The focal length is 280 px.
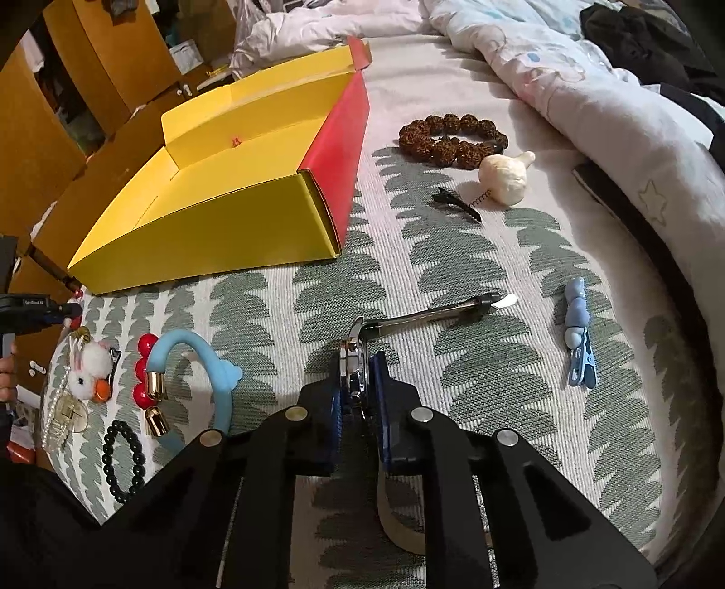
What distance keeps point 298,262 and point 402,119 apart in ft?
0.663

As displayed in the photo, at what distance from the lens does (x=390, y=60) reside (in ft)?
1.353

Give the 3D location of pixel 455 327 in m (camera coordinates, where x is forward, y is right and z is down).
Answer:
(0.123, 0.045, 0.017)

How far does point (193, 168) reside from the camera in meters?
0.337

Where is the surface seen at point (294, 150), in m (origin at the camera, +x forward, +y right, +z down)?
(0.254, -0.064, -0.142)

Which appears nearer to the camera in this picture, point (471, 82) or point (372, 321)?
point (372, 321)

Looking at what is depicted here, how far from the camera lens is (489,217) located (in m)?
0.150

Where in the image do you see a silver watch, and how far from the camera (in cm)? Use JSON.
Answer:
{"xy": [355, 363], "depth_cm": 11.0}

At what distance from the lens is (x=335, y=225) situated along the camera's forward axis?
0.440 feet

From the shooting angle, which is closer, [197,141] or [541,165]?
[541,165]

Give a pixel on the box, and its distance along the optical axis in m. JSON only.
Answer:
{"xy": [218, 227], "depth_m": 0.135}

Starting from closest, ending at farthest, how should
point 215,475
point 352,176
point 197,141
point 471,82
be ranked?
1. point 215,475
2. point 352,176
3. point 471,82
4. point 197,141

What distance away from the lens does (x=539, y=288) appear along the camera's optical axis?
0.402 feet

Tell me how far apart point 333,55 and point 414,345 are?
572 millimetres

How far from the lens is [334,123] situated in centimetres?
14.1

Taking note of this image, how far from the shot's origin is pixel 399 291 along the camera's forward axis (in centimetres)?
13.7

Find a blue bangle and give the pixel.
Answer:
[204, 376]

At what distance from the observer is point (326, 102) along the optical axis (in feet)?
0.932

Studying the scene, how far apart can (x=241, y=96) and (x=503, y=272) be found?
629 mm

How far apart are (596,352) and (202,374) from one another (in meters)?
0.218
